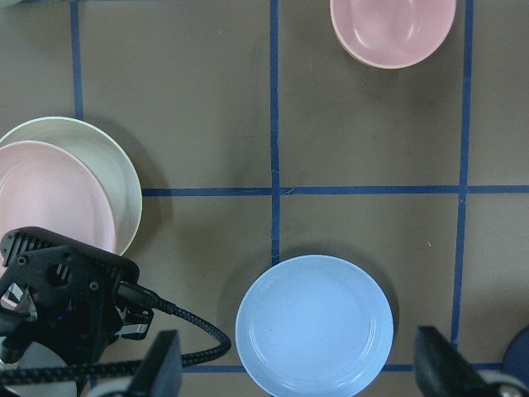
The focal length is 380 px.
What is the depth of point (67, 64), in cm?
47.5
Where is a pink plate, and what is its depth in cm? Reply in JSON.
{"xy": [386, 33], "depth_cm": 46.5}
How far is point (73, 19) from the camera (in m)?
0.469
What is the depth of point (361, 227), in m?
0.498
